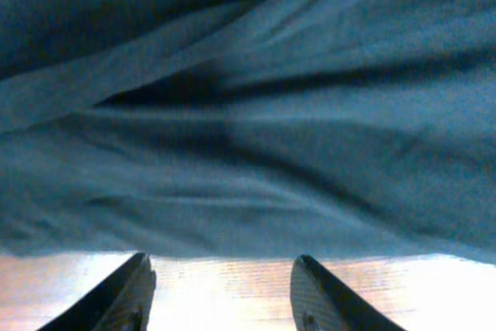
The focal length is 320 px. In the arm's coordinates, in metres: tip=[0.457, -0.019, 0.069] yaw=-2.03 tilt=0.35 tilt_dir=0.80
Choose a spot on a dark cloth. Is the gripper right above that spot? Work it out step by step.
Dark cloth: pixel (183, 117)
Where the gripper would land: (263, 189)
Gap right in the image ≈ -0.043 m
Gap up in the image ≈ 0.030 m
Image right, in the arm's axes = (cos(yaw), sin(yaw)) = (cos(-2.03), sin(-2.03)) = (-0.443, -0.896)
Image up, in the arm's axes = (-sin(yaw), cos(yaw)) = (0.896, -0.443)
Move = gap right * image right + gap up * image up = -0.043 * (-0.443, -0.896) + 0.030 * (0.896, -0.443) = (0.046, 0.025) m
Goal = tip + move = (0.457, -0.019) + (0.046, 0.025) = (0.503, 0.006) m
Distance to move = sqrt(0.046^2 + 0.025^2) = 0.052 m
Lined up (within 0.02 m)? 0.052 >= 0.02, so no
